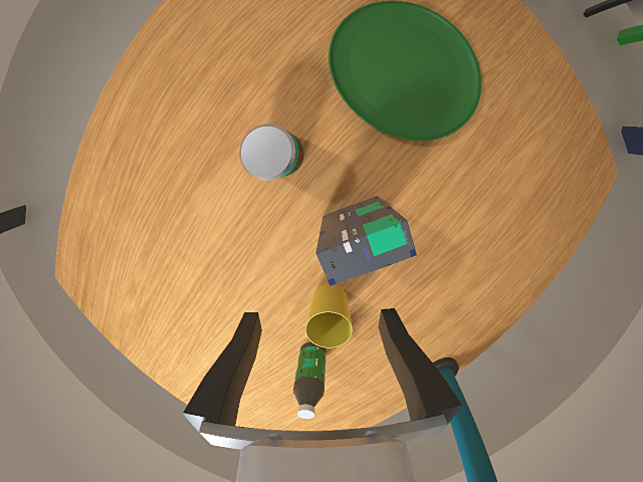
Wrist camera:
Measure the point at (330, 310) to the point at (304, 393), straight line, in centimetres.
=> 16.8
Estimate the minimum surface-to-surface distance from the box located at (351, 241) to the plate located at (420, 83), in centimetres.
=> 10.2
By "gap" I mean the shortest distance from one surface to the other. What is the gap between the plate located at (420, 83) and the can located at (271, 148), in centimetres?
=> 9.5
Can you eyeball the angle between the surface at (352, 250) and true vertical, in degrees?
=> 90
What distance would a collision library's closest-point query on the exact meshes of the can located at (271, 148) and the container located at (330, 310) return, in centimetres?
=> 20.6
